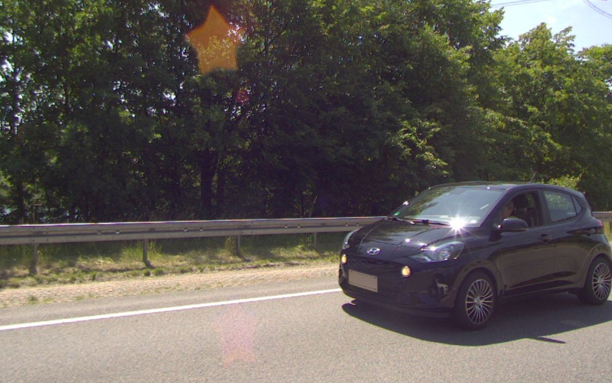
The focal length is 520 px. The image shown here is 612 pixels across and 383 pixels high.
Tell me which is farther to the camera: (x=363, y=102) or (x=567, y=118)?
(x=567, y=118)

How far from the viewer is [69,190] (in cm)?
1174

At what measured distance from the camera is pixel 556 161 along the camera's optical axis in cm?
2736

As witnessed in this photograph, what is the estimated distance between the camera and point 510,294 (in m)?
6.01

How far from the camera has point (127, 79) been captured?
14045 mm

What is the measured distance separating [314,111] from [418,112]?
4.68m

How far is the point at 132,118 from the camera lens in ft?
39.0

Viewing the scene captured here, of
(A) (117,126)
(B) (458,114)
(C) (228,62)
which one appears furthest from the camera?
(B) (458,114)

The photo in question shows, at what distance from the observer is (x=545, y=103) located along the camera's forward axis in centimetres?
2752

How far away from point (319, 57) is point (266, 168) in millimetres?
3789

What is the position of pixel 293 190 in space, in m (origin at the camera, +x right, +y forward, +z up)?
(-0.47, 17.46, 0.05)

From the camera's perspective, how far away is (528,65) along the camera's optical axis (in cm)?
2809

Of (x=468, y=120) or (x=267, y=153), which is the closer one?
(x=267, y=153)

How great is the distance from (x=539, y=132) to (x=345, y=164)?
13.7 meters

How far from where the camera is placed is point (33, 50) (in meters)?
12.7

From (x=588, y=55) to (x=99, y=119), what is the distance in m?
26.1

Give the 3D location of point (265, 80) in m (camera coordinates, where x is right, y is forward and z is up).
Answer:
(-1.34, 16.65, 3.48)

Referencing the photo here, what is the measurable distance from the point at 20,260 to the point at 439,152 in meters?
13.4

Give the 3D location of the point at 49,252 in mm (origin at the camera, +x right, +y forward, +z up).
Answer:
(-5108, 9796, -1166)

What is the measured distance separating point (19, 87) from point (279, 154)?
7.91m

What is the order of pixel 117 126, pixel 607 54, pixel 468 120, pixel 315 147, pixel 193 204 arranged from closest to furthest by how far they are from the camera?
pixel 117 126, pixel 193 204, pixel 315 147, pixel 468 120, pixel 607 54

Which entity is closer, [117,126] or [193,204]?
[117,126]

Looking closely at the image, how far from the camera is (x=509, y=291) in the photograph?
5.97 meters
